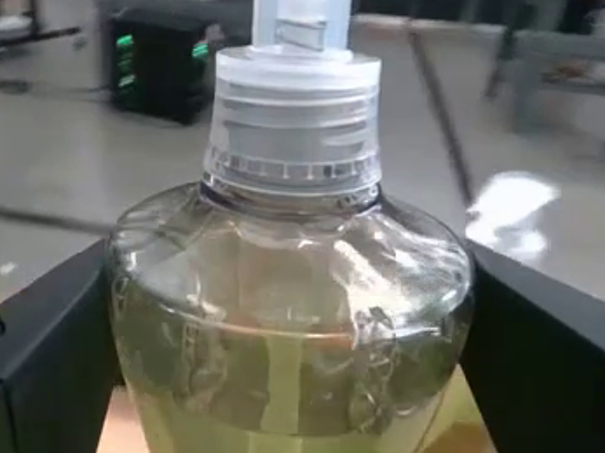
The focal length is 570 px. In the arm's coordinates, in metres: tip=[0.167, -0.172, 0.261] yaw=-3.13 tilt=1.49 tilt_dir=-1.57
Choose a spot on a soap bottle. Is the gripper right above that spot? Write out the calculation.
Soap bottle: pixel (285, 305)
Where the gripper would land: (293, 256)
Error right in the image ≈ -0.004 m
Error up in the image ≈ -0.027 m
Image right, in the arm's axes = (cos(yaw), sin(yaw)) = (cos(-3.13), sin(-3.13)) = (-1.000, -0.012)
Image up, in the arm's axes = (-sin(yaw), cos(yaw)) = (0.012, -1.000)
Move = error right * image right + error up * image up = -0.004 * (-1.000, -0.012) + (-0.027) * (0.012, -1.000) = (0.004, 0.027) m
New position = tip + move = (0.167, -0.172) + (0.004, 0.027) = (0.171, -0.145) m
Length of the move = sqrt(0.004^2 + 0.027^2) = 0.027 m
Lined up (within 0.02 m)? 0.027 >= 0.02, so no
